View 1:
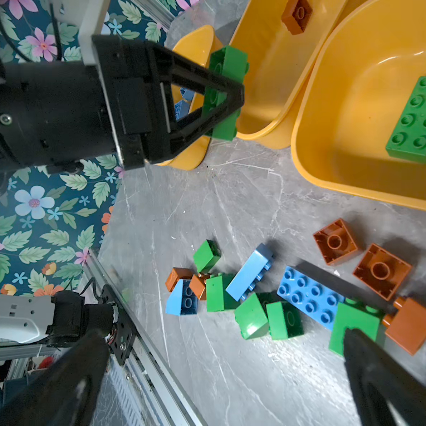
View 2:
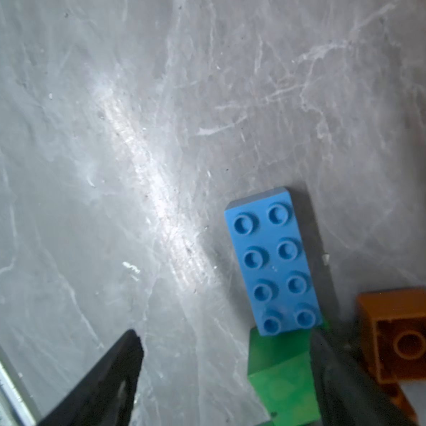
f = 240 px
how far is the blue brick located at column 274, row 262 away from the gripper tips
4.1 cm
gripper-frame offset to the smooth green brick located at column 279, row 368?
right: 2.8 cm; down: 2.6 cm; forward: 0.5 cm
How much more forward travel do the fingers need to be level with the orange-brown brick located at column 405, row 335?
1.3 cm
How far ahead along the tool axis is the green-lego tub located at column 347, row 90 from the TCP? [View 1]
22.3 cm
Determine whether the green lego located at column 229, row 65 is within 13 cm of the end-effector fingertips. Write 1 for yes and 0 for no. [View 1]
0
